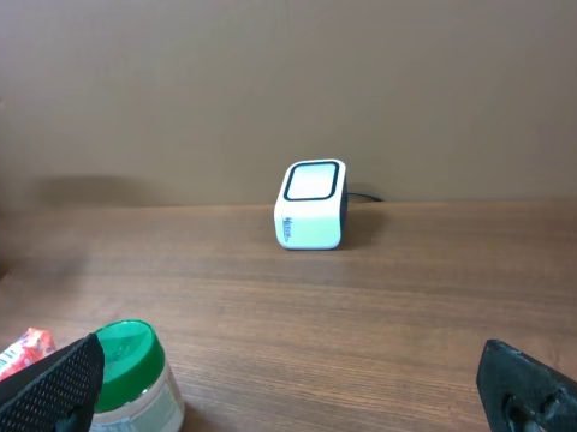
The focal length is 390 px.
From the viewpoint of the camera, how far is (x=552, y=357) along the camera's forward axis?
0.999 feet

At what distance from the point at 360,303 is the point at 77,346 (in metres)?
0.349

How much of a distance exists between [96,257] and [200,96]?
1.018ft

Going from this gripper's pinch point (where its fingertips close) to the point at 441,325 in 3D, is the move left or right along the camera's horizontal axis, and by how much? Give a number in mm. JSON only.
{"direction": "right", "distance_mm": 140}

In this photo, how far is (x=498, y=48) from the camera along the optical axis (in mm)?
488

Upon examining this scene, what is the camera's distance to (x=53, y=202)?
2.912 feet

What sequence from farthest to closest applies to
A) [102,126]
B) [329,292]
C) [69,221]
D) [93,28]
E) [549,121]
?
[69,221]
[102,126]
[93,28]
[549,121]
[329,292]

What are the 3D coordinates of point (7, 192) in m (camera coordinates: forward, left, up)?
(0.922, 0.666, 0.056)

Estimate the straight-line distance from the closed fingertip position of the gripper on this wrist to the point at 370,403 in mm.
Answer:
236

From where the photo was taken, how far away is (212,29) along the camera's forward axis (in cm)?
59.1

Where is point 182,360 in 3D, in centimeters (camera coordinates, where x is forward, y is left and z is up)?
(37.2, 10.1, -13.8)

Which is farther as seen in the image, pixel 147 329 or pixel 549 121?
pixel 549 121

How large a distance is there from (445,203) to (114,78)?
0.595 m

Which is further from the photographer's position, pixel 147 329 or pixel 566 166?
pixel 566 166

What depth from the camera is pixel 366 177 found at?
0.626 metres

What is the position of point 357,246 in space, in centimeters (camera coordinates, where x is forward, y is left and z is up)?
(51.5, -9.1, -4.0)

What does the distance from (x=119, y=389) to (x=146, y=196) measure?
59.0 cm

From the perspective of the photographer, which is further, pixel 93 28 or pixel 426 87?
pixel 93 28

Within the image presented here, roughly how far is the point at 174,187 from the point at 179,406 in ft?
1.704

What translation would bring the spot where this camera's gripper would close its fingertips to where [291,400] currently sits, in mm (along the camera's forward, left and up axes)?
(216, -2, -113)

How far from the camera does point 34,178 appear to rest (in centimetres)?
86.9

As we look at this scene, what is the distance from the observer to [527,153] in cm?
53.5

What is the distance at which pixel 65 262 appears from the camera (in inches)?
24.44

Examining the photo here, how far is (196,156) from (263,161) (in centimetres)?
13.1

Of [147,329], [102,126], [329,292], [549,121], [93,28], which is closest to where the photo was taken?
[147,329]

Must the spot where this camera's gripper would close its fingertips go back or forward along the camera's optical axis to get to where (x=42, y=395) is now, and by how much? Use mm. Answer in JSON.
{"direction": "back", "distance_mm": 22}

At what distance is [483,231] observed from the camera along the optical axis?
0.497 m
